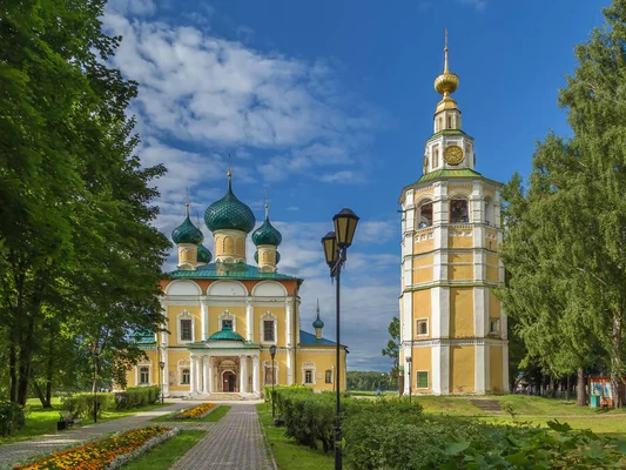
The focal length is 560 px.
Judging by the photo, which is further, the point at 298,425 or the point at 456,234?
the point at 456,234

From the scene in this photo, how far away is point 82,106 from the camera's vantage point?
10.4 m

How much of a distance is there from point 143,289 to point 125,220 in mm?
2594

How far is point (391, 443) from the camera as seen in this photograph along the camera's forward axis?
470 cm

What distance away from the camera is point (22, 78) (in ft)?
22.0

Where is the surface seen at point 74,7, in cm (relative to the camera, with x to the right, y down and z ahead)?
(-425, -405, 1000)

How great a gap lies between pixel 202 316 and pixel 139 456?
3247cm

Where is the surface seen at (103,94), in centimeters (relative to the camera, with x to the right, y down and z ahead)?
(-438, -294, 1176)

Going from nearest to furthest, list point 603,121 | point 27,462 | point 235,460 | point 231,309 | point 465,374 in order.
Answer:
point 27,462
point 235,460
point 603,121
point 465,374
point 231,309

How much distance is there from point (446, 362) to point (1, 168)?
82.9ft

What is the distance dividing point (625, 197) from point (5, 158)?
1610 centimetres

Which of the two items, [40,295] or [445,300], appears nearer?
[40,295]

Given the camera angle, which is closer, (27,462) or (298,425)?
(27,462)

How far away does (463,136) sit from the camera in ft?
106

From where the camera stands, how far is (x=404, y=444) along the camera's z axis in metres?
4.50

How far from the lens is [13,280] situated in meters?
13.3

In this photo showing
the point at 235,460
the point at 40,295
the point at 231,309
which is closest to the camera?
the point at 235,460

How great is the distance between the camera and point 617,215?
16122mm

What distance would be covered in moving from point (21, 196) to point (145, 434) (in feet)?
25.5

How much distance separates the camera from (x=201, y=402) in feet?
120

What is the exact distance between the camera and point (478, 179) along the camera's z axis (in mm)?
30951

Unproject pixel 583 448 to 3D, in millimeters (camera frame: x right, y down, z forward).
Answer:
(1541, 1216, 3208)

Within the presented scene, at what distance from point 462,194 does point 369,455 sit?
89.3 feet
